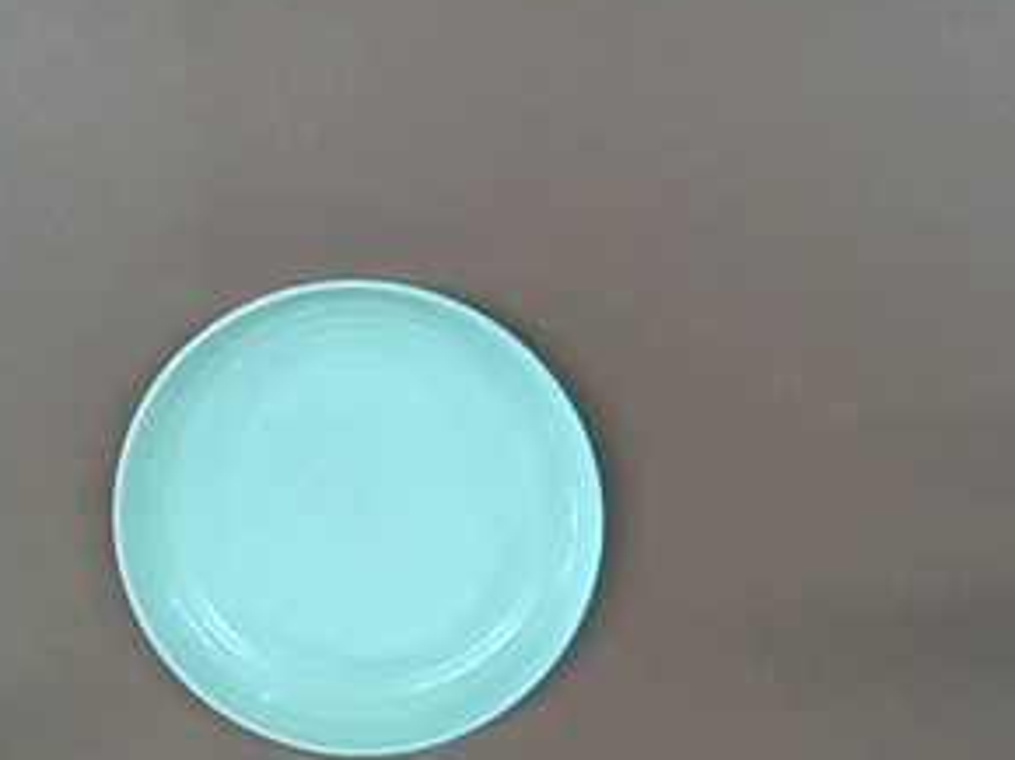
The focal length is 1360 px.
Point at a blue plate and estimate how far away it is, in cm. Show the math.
Location: (362, 506)
Endpoints: (113, 518), (600, 518)
Size in the image = 600 - 113 = 487 px
True size ~ 19.7 cm
Depth = focal length * true size / size in the image = 1360 * 19.7 / 487 = 55.0 cm
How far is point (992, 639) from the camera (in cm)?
57.6
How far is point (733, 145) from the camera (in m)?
0.542
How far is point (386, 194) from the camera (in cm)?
54.8
